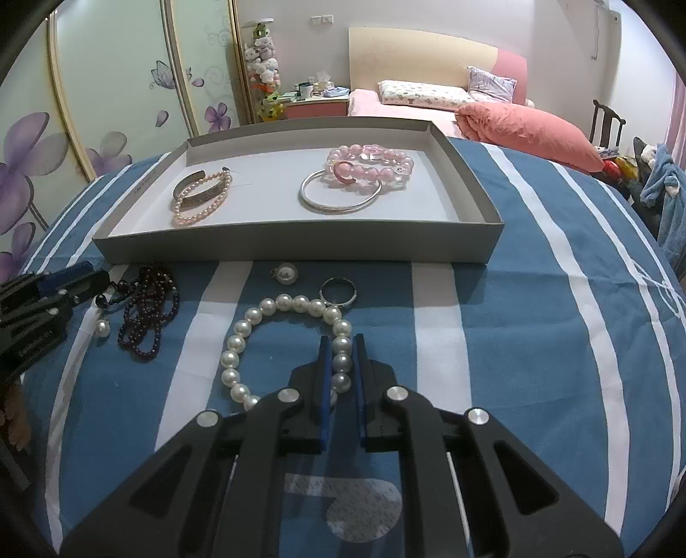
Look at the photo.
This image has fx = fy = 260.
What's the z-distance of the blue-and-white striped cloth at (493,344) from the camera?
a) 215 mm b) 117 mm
b

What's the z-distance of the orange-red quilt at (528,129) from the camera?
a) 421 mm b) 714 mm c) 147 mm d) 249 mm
b

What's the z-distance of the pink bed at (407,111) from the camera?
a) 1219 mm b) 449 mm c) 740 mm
a

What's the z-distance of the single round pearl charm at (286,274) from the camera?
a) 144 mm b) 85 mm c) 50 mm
a

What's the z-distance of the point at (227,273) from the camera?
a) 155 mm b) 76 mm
a

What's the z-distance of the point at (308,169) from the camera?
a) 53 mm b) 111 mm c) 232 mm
c

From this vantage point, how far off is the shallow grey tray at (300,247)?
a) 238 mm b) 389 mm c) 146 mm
c

